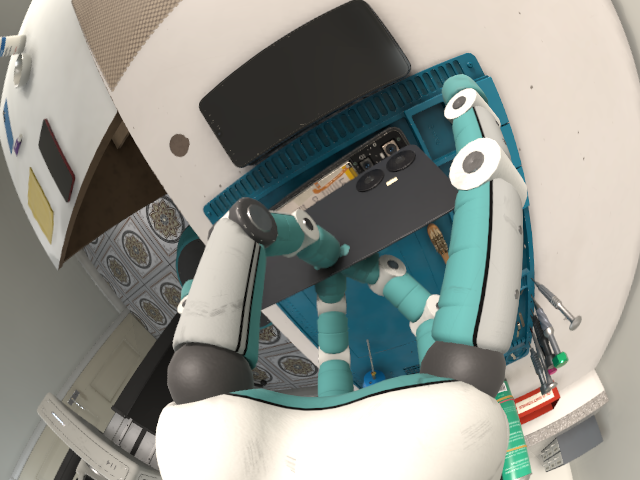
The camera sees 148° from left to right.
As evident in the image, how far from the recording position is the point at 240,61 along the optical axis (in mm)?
166

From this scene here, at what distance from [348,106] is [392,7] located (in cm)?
9.9

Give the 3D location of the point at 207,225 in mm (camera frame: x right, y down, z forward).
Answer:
(-123, -16, 251)

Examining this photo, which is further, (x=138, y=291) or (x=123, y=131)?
(x=138, y=291)

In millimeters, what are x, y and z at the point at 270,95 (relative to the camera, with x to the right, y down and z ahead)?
(-38, -111, 165)

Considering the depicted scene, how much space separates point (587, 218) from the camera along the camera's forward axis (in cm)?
17.3

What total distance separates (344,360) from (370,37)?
8.48 inches

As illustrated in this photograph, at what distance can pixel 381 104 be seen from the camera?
17.1cm

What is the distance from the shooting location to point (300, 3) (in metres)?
0.136

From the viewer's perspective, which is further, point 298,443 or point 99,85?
point 99,85

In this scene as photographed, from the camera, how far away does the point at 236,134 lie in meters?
0.184

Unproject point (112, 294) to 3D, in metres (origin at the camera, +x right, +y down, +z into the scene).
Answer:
(-1.875, 0.492, 1.640)

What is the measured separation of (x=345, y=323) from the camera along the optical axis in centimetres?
13.5

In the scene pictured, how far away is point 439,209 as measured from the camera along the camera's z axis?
0.332 ft

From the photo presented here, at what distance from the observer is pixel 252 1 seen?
0.447ft

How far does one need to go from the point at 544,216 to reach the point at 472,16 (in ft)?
0.689

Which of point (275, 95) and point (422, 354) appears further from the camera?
point (275, 95)

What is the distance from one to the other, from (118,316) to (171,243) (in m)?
1.201

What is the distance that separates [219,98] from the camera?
17.0cm

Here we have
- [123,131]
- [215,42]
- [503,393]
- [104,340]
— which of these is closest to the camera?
[215,42]

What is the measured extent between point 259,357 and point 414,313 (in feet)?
5.987

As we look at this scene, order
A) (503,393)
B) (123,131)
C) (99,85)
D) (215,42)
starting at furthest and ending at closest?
(123,131), (503,393), (99,85), (215,42)
